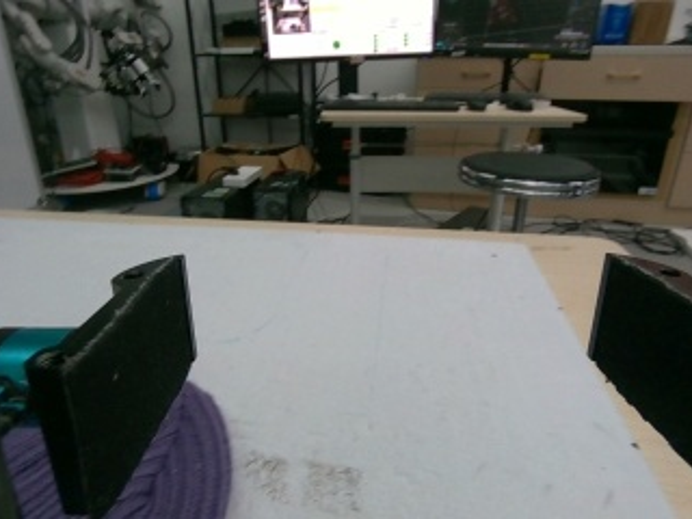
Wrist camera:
Q1. depth from camera for the hat at (158, 459)
A1. 197 mm

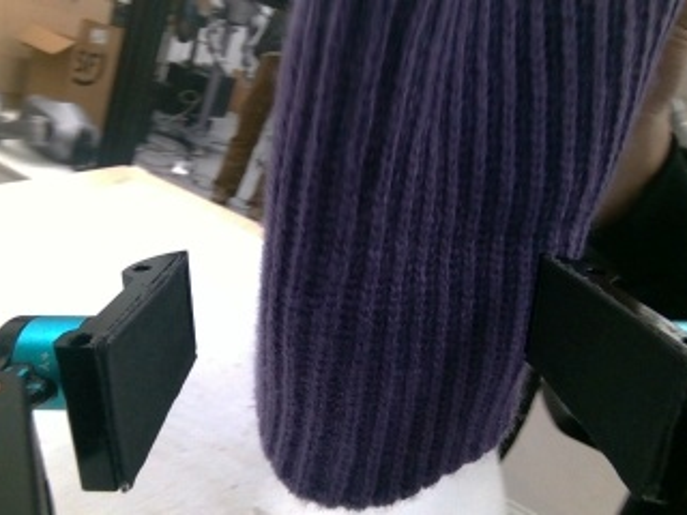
Q2. depth from camera for the ribbed hem at (398, 322)
A2. 115 mm

